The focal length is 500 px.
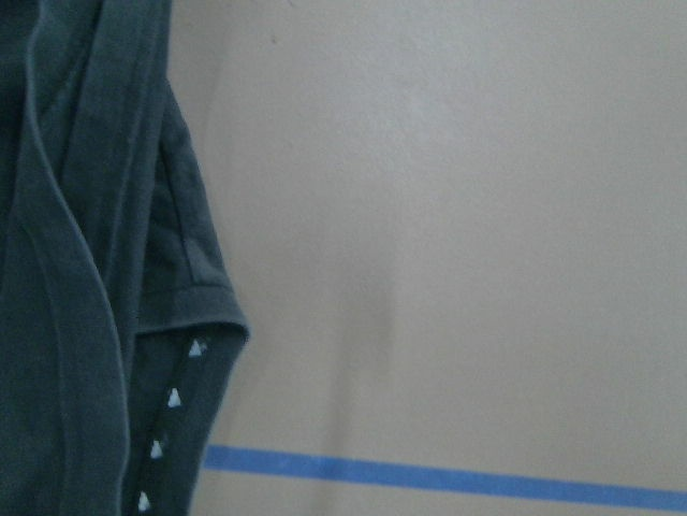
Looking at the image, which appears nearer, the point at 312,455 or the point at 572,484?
the point at 312,455

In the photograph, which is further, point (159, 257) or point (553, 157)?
point (553, 157)

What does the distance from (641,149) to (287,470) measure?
0.813 ft

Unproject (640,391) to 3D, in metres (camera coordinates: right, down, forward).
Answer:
(0.150, 0.069, 0.252)

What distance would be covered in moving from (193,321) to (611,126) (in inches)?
9.40

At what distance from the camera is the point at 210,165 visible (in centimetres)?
21.8

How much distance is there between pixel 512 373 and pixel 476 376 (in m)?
0.019

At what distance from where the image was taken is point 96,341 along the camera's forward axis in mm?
182

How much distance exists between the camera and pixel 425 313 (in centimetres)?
23.1

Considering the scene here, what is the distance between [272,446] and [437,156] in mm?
154

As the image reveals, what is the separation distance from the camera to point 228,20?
22.8 centimetres

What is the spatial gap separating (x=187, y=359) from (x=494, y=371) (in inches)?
5.50

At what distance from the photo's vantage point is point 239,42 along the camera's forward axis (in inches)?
8.98

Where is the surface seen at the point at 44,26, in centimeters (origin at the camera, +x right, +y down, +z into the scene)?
(-11.5, -8.8, 19.0)

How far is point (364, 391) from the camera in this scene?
22.0cm

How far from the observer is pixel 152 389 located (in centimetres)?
19.9

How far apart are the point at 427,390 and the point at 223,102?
0.160 m

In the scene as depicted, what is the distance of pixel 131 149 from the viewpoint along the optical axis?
0.196 meters

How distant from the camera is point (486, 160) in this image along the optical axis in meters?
0.250

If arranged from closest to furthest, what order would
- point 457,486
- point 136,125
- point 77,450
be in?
point 77,450 < point 136,125 < point 457,486

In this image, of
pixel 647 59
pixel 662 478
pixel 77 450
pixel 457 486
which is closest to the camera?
pixel 77 450

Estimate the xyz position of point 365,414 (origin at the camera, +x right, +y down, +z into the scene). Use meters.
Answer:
(0.009, 0.070, 0.219)

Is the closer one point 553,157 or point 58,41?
point 58,41
